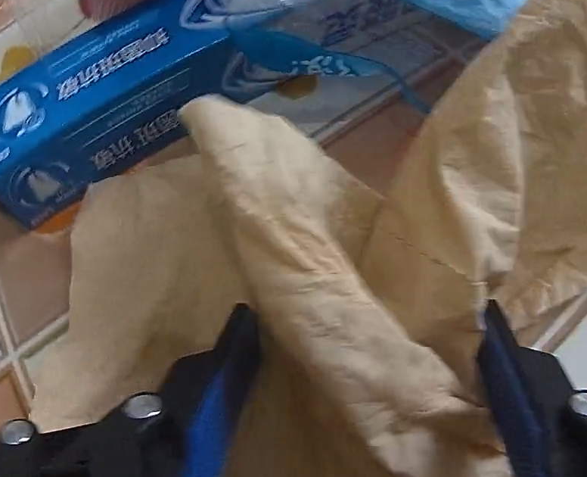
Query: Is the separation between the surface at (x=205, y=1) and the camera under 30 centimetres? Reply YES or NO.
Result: YES
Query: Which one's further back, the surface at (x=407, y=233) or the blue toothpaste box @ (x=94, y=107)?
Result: the blue toothpaste box @ (x=94, y=107)
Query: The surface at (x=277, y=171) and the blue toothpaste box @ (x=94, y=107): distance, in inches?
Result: approx. 2.8 inches
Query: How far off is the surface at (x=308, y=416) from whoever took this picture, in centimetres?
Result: approx. 11.1 centimetres
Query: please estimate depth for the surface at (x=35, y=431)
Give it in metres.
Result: approx. 0.072 metres
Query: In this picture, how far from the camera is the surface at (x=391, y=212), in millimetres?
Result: approx. 107 millimetres
